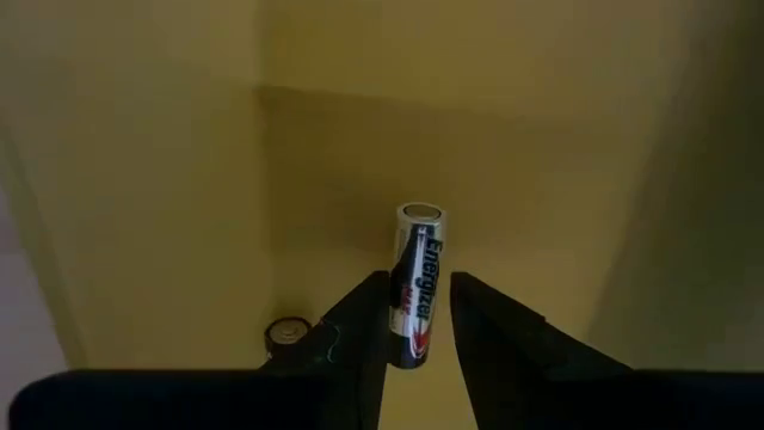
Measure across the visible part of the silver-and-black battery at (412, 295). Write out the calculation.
Physical span ≈ 4.3 cm
Endpoints: (404, 368), (423, 203)
Span in pixels = sqrt((423 - 404)^2 + (368 - 203)^2) = 166 px
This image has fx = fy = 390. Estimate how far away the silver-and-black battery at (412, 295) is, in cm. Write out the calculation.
Depth = focal length * physical span / span in pixels = 390 * 4.3 / 166 = 10.1 cm
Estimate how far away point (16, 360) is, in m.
0.108
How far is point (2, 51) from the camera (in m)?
0.078
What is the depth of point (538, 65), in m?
0.104
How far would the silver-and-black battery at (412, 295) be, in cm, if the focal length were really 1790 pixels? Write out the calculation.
Depth = focal length * physical span / span in pixels = 1790 * 4.3 / 166 = 46.4 cm
